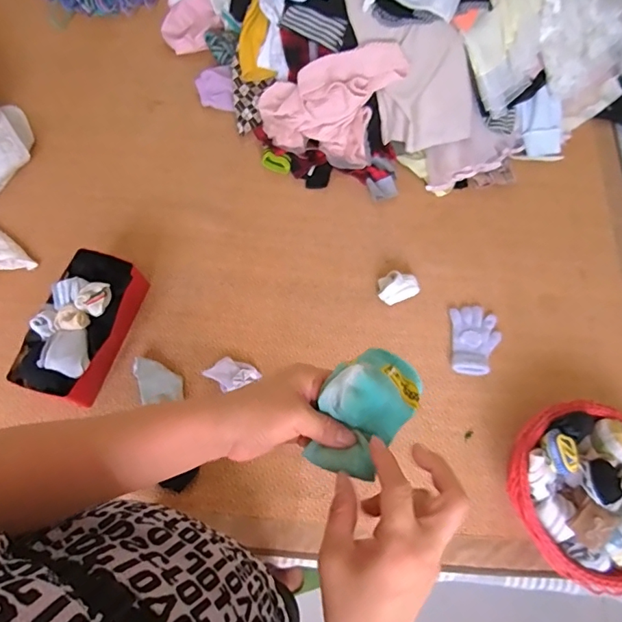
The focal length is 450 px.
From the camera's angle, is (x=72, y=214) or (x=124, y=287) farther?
(x=72, y=214)

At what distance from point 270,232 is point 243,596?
2.452ft

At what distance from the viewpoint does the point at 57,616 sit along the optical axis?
0.746 feet

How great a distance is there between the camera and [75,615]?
0.235 m

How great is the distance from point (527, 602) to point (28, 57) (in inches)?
76.39

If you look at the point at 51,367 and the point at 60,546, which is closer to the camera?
the point at 60,546

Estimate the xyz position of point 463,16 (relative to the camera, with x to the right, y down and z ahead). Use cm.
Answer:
(30.9, -59.7, 90.9)

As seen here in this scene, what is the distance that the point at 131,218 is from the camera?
1.024 m

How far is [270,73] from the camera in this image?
1.089 meters

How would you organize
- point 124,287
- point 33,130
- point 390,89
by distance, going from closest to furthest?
point 124,287 → point 390,89 → point 33,130

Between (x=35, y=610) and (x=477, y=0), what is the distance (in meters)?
1.139

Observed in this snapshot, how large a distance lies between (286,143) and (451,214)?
1.340ft

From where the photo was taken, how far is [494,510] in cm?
80.2

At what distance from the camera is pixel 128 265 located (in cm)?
87.7

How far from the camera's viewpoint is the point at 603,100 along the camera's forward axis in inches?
42.47

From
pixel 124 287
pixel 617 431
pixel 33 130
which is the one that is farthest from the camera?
pixel 33 130

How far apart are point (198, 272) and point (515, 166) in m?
0.762

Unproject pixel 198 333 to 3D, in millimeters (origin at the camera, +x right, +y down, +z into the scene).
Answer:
(-233, 47, 926)

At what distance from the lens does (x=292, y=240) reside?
999mm

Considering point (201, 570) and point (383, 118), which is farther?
point (383, 118)

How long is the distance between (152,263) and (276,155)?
0.376m

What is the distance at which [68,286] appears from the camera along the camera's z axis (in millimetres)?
840

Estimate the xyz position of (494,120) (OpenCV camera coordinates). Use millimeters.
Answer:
(419, -435, 1020)
